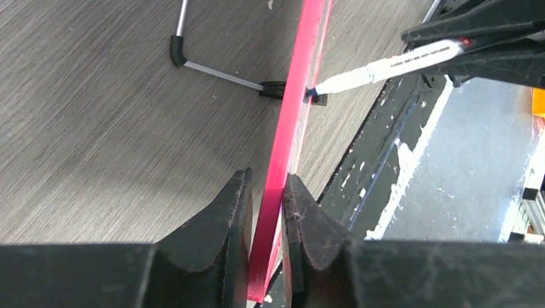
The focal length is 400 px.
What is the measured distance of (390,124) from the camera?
0.536 metres

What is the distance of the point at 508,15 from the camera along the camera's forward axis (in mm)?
170

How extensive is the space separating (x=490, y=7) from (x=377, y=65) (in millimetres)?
55

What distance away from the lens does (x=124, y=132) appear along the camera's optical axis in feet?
1.019

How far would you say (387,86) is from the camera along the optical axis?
1.735 feet

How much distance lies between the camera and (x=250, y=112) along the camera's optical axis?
0.388m

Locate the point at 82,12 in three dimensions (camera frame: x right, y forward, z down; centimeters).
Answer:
(-13.9, 28.4, -10.4)

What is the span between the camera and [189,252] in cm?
7.7

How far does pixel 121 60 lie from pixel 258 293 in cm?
24.0

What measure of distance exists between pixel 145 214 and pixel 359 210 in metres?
0.275

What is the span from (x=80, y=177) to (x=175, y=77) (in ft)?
0.357

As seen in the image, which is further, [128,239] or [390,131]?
[390,131]

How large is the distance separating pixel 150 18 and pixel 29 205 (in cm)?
16.6

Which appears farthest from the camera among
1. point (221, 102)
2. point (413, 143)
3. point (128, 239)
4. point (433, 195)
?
point (433, 195)

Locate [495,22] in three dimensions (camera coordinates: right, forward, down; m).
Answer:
(0.101, 0.176, -0.059)

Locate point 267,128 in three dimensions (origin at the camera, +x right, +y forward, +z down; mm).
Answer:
(-5, 402, -26)

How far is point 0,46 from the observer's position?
0.254 m

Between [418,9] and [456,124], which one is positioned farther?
[456,124]

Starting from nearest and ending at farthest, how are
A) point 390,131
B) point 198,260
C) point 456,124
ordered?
point 198,260, point 390,131, point 456,124

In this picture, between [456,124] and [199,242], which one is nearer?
[199,242]

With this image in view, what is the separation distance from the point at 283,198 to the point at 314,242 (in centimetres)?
4.0

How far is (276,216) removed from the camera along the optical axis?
0.125 m

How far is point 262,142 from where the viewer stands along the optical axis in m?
0.400
